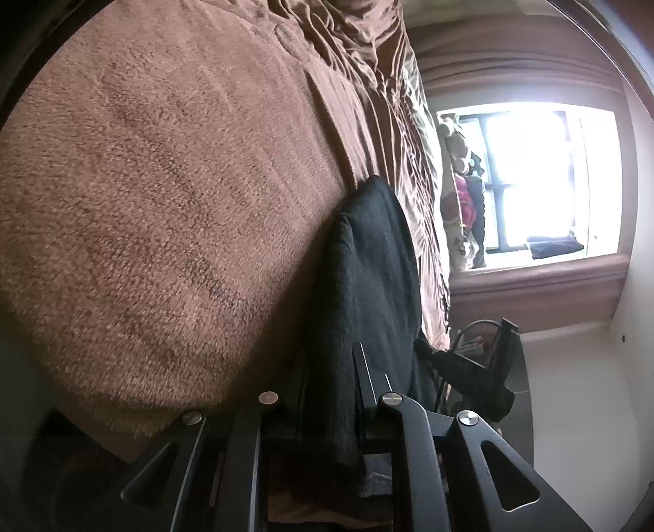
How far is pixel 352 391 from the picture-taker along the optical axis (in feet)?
0.278

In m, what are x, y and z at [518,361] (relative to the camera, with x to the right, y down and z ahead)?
(1.657, 0.693, 1.636)

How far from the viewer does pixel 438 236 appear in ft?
3.420

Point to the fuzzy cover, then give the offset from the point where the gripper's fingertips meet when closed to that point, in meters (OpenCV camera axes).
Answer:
[164,205], offset (-0.055, -0.061, -0.063)

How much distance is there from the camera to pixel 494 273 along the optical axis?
1599 millimetres

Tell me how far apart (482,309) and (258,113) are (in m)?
2.110

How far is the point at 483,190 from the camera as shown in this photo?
1.596 metres

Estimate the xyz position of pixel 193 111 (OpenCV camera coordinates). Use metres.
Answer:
(-0.057, -0.072, 0.076)

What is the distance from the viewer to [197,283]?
3.12 inches

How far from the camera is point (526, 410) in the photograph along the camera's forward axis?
126.7cm

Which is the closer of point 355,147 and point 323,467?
point 323,467

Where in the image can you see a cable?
[478,321]

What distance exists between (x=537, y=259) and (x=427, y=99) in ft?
5.171

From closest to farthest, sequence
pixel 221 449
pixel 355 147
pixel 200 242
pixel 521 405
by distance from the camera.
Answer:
pixel 221 449 → pixel 200 242 → pixel 355 147 → pixel 521 405

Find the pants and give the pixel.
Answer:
(368,266)

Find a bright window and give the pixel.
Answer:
(531, 176)

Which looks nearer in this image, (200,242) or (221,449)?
(221,449)

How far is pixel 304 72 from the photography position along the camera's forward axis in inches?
6.85

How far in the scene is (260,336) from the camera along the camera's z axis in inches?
4.14

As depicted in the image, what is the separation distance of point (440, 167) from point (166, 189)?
131.5 cm

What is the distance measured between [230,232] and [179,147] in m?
0.042
